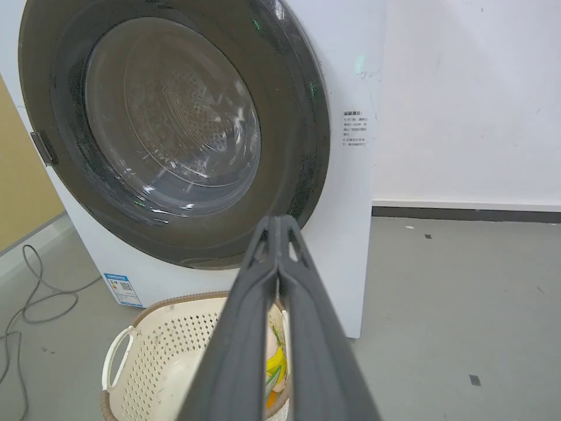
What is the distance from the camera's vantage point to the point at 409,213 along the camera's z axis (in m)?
0.98

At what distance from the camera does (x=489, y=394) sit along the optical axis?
512 mm

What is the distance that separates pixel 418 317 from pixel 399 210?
1.336 feet

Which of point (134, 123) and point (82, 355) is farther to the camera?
point (82, 355)

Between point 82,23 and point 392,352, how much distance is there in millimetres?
779

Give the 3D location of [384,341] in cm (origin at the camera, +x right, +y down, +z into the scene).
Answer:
(22.3, 28.4, 62.2)

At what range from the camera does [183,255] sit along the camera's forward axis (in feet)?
1.68

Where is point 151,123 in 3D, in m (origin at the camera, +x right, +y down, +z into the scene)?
(-0.225, -0.152, 0.487)

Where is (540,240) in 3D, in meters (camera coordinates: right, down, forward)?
(0.770, 0.089, 0.840)

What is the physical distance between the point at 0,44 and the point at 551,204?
137.6 cm

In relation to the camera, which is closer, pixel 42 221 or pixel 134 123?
pixel 134 123

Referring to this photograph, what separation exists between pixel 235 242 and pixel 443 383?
1.560ft

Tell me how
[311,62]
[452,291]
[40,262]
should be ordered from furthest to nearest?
[40,262]
[452,291]
[311,62]

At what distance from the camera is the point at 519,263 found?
77.4 centimetres

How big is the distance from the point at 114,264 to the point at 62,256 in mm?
553

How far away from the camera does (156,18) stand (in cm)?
36.3

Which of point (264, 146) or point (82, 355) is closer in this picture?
point (264, 146)

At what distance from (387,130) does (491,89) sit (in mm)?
273

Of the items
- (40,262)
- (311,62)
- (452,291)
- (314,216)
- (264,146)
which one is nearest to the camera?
(311,62)

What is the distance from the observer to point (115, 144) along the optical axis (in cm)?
50.0

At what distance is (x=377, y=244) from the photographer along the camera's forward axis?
0.90 metres

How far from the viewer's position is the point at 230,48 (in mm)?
343

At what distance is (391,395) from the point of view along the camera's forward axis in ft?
1.74
